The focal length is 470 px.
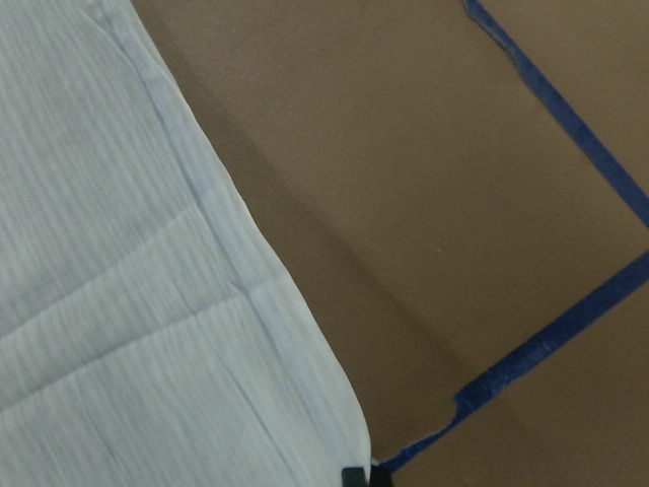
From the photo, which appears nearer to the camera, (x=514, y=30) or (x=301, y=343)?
(x=301, y=343)

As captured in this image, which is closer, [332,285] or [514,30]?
[332,285]

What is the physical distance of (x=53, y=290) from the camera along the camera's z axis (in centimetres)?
20.0

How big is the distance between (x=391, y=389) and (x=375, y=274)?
0.048 meters

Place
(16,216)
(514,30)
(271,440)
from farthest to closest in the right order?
(514,30) > (16,216) > (271,440)

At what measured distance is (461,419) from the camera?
0.622 feet

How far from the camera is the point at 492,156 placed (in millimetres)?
215

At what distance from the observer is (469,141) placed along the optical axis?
0.217 metres

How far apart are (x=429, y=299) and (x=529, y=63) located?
126mm

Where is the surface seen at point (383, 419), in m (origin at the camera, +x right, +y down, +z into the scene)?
(0.023, 0.072, 0.190)

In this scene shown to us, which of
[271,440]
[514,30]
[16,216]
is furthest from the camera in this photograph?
[514,30]

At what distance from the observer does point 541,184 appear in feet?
0.695

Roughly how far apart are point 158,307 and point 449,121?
15.5 cm

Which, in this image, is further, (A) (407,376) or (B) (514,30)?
(B) (514,30)

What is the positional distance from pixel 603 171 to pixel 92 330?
0.235 m

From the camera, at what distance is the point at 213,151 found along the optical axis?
21.2 cm

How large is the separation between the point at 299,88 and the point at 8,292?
0.514ft

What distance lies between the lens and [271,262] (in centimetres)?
19.8

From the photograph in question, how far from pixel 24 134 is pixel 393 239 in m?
0.175

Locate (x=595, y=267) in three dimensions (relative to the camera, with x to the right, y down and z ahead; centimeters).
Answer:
(11.7, 1.1, 20.3)

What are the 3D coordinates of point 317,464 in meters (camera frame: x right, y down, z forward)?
(-0.003, 0.084, 0.176)

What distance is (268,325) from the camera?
19.2cm

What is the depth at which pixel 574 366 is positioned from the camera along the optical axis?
19.4 centimetres
